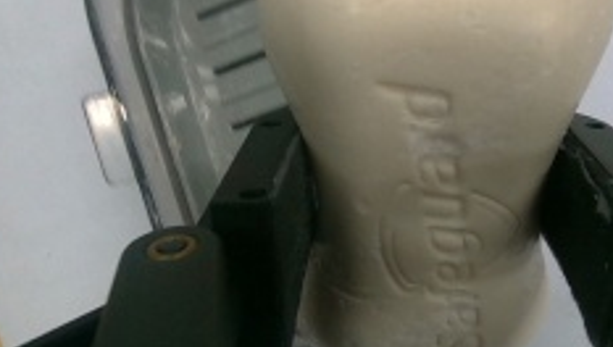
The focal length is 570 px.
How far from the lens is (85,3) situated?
0.637 ft

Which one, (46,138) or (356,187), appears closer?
(356,187)

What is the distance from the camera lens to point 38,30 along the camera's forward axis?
195mm

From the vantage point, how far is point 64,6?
0.638 ft

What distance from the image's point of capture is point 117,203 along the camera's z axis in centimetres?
19.3

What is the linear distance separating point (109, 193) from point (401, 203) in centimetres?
12.9

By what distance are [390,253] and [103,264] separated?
12.7 cm

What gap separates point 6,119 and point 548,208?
0.559 feet

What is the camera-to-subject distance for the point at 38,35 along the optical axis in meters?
0.195

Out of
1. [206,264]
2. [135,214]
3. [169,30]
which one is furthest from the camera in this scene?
[135,214]

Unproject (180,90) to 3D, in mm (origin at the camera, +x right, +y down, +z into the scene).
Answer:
(-33, -22, 159)

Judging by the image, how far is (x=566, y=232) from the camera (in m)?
0.087

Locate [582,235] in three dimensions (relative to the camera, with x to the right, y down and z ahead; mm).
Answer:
(42, 9, 81)

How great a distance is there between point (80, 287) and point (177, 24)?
0.091m

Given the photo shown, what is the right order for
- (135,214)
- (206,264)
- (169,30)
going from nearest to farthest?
(206,264), (169,30), (135,214)

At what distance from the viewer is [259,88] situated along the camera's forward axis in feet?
0.523

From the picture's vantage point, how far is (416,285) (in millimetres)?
96

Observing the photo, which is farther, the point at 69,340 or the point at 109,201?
the point at 109,201

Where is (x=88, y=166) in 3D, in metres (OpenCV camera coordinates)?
(-0.068, -0.002, 0.194)

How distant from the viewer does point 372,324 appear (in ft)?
0.326

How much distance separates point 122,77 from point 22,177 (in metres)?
0.063

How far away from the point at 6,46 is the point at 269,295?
15.6 cm

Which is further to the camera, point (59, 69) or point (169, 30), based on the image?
point (59, 69)
